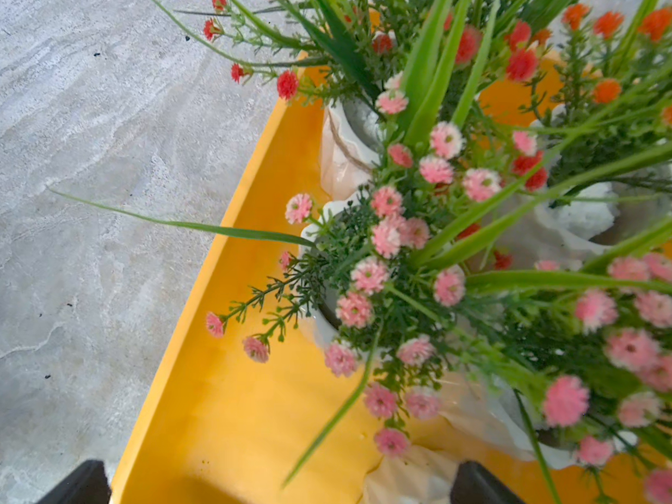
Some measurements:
**What's the additional depth of the spot at (554, 12) compared with the spot at (651, 324), in mm? A rough figure will do.**
48 millimetres behind.

**What's the additional depth of the spot at (50, 264) compared with the spot at (590, 432), in mm? A rough figure will do.**
146 millimetres behind.

**What's the additional depth of the spot at (102, 197) compared with the spot at (453, 82), in mm? A rough figure will do.**
133 millimetres behind.

**how far away is the spot at (356, 480) from the camera in this shot
I need it in mm. A rough figure will do.**
245 millimetres from the camera.

**In the actual world, the spot at (453, 82) is how far from the spot at (554, 12), in mm? A rough figure will do.**
That's roughly 60 millimetres.

**How far is the spot at (356, 480) from the spot at (50, 264), in mm? A rough figure will do.**
Close to 272 millimetres.

